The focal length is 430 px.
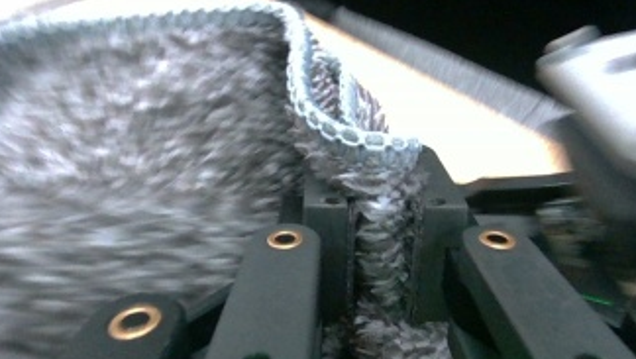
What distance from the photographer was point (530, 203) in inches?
6.29

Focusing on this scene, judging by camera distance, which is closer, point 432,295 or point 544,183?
point 432,295

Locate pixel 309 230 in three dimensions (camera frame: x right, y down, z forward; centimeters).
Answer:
(-0.2, 1.0, 8.1)

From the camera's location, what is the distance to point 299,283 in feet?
0.216

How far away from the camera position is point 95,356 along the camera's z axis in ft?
0.181

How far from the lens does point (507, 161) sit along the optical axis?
0.335m

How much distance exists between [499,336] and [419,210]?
0.032 meters

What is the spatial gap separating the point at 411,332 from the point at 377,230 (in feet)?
0.077

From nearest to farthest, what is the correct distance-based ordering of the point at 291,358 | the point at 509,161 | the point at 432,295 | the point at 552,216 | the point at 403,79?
the point at 291,358 < the point at 432,295 < the point at 552,216 < the point at 509,161 < the point at 403,79

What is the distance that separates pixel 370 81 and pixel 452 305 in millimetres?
336

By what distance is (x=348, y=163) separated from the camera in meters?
0.090

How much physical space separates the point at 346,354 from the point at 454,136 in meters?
0.289

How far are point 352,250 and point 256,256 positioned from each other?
0.082 ft

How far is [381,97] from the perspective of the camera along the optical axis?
0.381 m

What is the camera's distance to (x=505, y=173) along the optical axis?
325 millimetres

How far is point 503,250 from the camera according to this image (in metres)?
0.073

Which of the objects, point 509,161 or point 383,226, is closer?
point 383,226

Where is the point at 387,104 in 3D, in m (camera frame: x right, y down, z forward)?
(0.062, -0.066, 0.374)

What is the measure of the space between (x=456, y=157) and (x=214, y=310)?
0.958 feet

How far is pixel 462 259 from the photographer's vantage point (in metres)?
0.075

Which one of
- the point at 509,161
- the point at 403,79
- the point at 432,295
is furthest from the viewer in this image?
the point at 403,79

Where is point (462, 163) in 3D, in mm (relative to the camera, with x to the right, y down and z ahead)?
(114, -12, 329)
